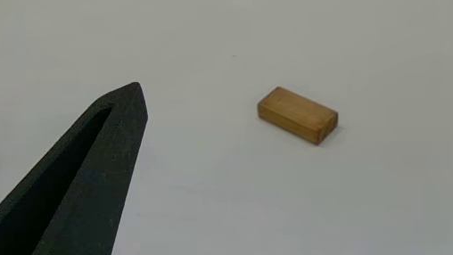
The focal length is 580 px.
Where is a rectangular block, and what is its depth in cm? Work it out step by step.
Location: (305, 118)
Opposite edges: (262, 99), (332, 130)
Apparent span = √((332 - 262)² + (130 - 99)²) = 77 px
Physical span ≈ 6.2 cm
Distance from the camera = focal length × physical span / apparent span = 580 × 6.2 / 77 = 46.7 cm
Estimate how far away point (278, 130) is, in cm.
45.2
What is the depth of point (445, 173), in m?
0.416
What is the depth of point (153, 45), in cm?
55.2
